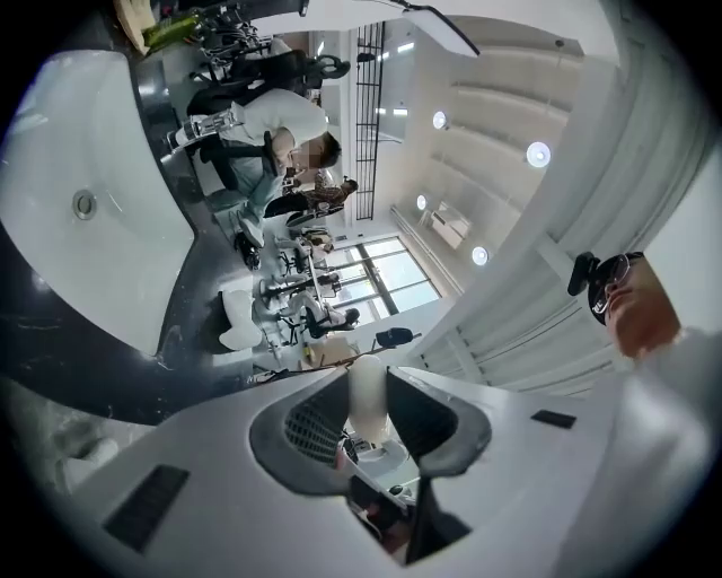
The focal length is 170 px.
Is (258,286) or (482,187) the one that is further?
(482,187)

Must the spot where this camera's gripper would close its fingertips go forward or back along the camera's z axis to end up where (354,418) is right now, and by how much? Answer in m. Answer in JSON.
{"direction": "back", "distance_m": 0.020}

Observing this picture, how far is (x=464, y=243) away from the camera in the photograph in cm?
540.9

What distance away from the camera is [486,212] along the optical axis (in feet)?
14.722

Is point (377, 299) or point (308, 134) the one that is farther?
point (377, 299)

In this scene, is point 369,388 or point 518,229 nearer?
point 369,388

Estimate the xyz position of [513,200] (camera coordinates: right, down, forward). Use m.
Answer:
(4.110, -2.369, 3.517)

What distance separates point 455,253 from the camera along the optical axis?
5863 millimetres

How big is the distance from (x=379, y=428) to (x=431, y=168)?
812.5cm

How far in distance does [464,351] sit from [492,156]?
543.7cm

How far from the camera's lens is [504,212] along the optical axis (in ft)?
12.824

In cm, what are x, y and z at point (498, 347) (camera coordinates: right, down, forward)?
(179.5, 82.4, 188.7)

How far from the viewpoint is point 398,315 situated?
4.913 meters

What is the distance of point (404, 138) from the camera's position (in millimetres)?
5183

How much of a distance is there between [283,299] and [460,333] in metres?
3.180

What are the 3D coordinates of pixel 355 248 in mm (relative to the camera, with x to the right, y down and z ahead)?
(-360, -1524, 6870)

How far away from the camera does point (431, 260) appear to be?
6012mm

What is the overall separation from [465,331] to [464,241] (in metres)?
4.161

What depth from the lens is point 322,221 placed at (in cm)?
671.9

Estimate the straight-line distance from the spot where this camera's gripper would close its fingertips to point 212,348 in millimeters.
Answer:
377

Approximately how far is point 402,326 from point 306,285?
10.770 ft

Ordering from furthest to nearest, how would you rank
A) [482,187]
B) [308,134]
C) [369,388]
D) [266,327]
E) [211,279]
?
[482,187], [266,327], [308,134], [211,279], [369,388]

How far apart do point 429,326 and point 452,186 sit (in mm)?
5108

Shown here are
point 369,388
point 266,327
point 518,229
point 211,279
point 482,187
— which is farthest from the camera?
point 482,187

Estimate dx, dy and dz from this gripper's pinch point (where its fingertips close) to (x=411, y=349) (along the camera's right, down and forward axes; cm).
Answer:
(124.9, 166.3, 426.8)

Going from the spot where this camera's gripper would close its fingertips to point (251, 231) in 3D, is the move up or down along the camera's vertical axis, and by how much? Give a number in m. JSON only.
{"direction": "up", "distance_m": 0.418}

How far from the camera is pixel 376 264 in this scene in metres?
6.414
